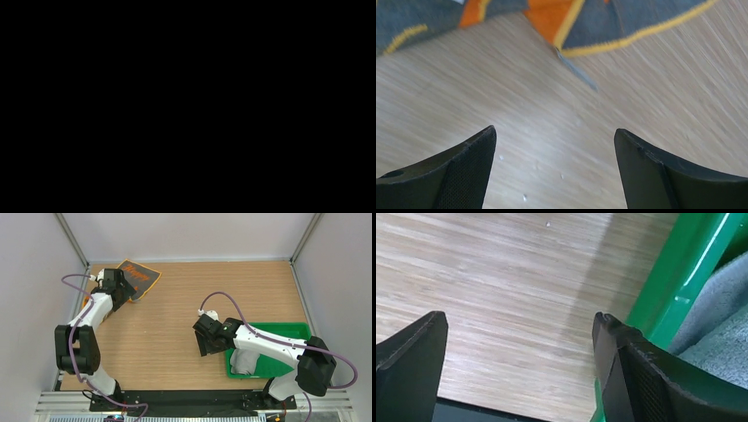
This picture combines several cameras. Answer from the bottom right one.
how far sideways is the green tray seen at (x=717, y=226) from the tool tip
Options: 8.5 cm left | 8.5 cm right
8.5 cm right

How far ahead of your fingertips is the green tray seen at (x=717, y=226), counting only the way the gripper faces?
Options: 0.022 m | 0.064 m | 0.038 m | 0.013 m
0.038 m

